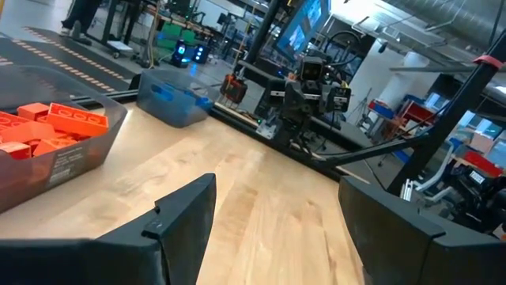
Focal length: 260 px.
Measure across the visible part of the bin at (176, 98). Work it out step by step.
Real span ≈ 19.7 cm
Opposite edges: (140, 79), (208, 115)
Apparent span = √((208 - 140)² + (115 - 79)²) = 77 px
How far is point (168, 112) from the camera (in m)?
0.581
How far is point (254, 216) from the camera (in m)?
0.422
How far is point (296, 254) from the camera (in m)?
0.383
